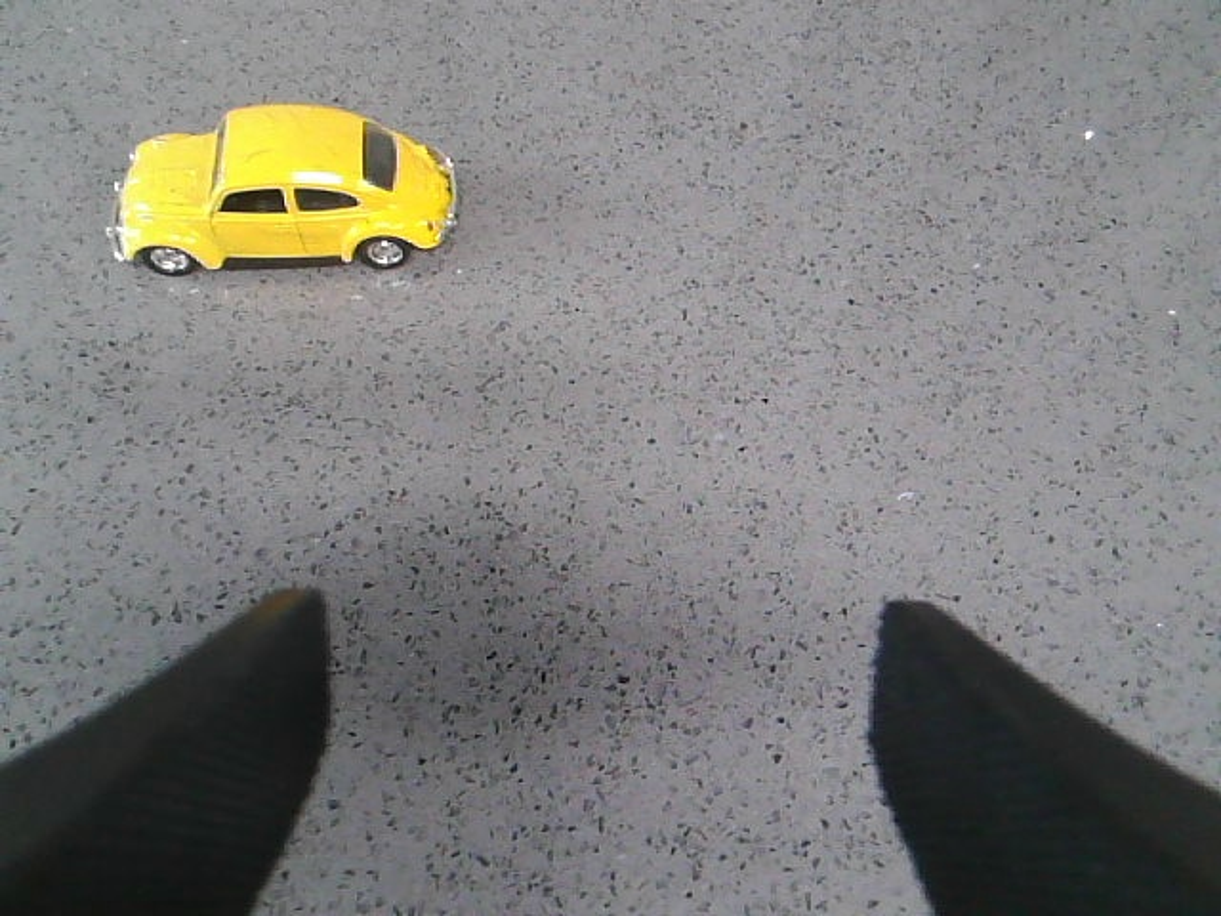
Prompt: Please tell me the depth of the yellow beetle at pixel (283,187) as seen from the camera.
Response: about 0.292 m

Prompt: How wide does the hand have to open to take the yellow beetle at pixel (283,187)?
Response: about 0.048 m

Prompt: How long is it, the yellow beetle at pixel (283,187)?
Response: about 0.106 m

